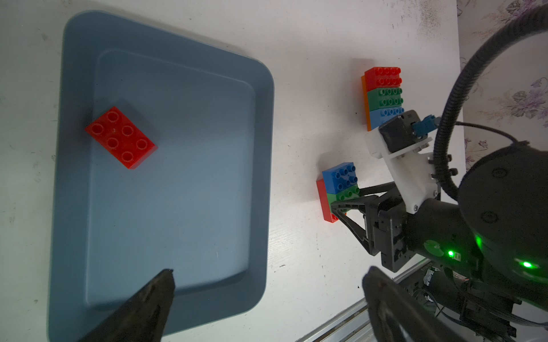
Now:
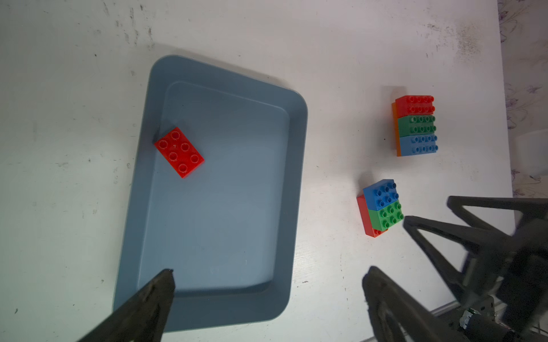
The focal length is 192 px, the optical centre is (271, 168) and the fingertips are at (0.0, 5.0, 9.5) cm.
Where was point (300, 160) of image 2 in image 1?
[268, 139]
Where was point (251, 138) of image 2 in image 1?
[212, 118]
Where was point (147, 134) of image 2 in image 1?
[72, 117]
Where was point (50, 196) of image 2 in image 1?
out of view
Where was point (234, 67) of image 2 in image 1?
[185, 32]
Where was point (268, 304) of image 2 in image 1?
[244, 295]
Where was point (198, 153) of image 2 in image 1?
[145, 138]
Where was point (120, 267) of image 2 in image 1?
[51, 283]
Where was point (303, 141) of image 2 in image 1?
[271, 120]
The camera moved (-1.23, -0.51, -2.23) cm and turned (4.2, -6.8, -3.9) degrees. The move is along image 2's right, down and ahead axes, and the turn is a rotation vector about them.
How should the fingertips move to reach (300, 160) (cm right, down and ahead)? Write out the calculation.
Same point in image 1: (268, 139)
Lens distortion: small
Without the rotation = (268, 139) rotated by (-4.2, 6.8, 3.9) degrees = (292, 154)
Parallax in x = 292 − 300 = -8 px, too small to triangulate
Estimated depth ≈ 25.7 cm
Right of the camera = (x − centre x) × depth / focal length = (300 − 271) × 25.7 / 192 = 3.9 cm
Down from the camera = (y − centre y) × depth / focal length = (160 − 168) × 25.7 / 192 = -1.1 cm
From the fingertips = (right, down, depth) − fingertips = (3.9, -1.1, 25.7) − (0.0, 5.0, 9.5) = (3.9, -6.1, 16.2) cm
Between the fingers? no
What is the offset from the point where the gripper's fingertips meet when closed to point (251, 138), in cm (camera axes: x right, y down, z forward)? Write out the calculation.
Same point in image 1: (212, 118)
Lens distortion: small, but non-square pixels can throw off triangulation
Estimated depth ≈ 27.1 cm
Right of the camera ≈ -2.7 cm
Down from the camera ≈ -3.9 cm
From the fingertips = (right, down, depth) − fingertips = (-2.7, -3.9, 27.1) − (0.0, 5.0, 9.5) = (-2.7, -8.9, 17.6) cm
Between the fingers? no
